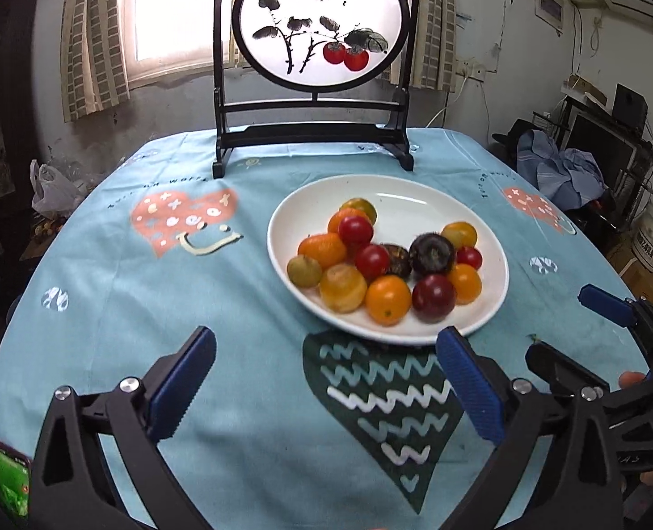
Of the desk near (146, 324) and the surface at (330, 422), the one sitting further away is the desk near (146, 324).
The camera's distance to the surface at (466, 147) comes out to twenty-three inches.
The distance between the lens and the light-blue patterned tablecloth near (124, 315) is eight inches.
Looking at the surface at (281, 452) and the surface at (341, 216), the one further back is the surface at (341, 216).
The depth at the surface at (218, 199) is fourteen inches.
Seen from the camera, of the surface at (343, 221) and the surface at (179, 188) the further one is the surface at (179, 188).
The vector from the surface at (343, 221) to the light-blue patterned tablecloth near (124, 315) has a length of nine inches.
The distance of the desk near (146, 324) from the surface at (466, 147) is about twenty-eight inches.
